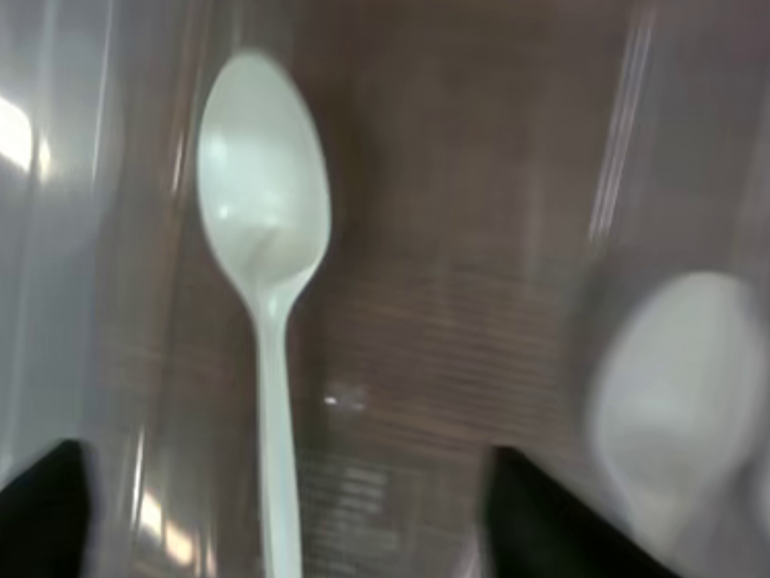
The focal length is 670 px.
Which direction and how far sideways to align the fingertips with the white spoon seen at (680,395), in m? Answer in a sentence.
Lining my fingers up with the white spoon seen at (680,395) takes a sideways move of 0.099 metres to the right.

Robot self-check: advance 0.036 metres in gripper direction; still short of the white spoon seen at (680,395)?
yes

